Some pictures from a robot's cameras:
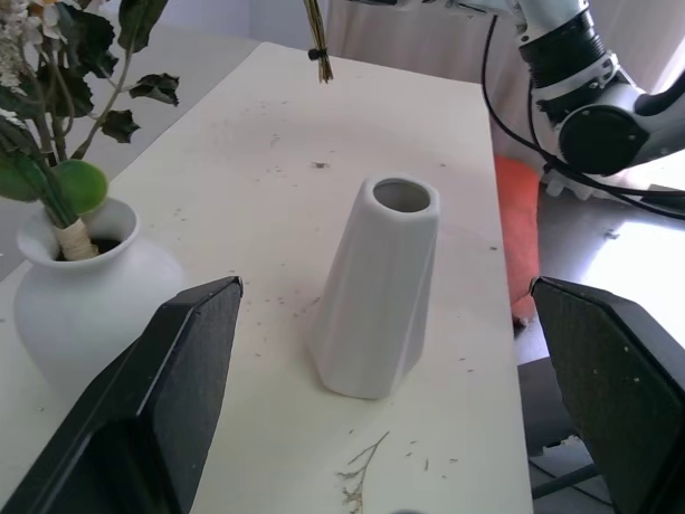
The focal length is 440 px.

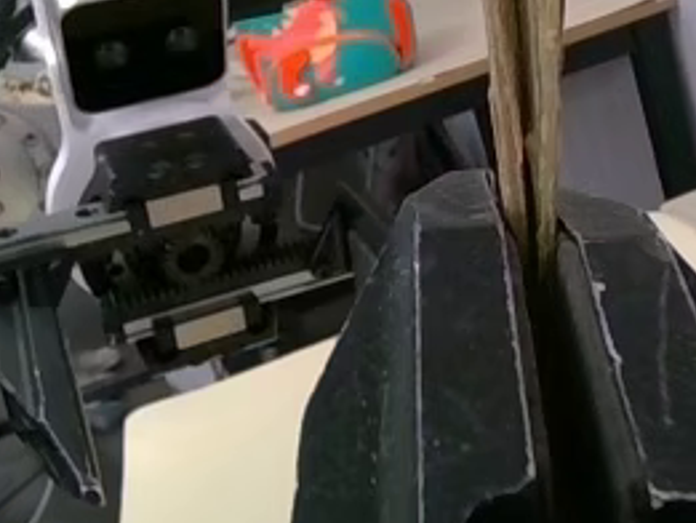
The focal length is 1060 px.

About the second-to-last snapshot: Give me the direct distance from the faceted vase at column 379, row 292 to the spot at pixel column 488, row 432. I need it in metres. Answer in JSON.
{"estimate_m": 0.129}
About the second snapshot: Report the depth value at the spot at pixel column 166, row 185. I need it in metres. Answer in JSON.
{"estimate_m": 0.276}
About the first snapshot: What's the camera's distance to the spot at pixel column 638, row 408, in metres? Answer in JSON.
{"estimate_m": 0.067}
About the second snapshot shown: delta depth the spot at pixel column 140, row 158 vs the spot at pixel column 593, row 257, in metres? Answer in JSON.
{"estimate_m": 0.207}
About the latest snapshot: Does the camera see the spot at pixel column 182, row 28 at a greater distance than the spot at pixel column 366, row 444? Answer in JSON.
{"estimate": true}
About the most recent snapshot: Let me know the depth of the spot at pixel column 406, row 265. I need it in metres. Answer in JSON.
{"estimate_m": 0.076}
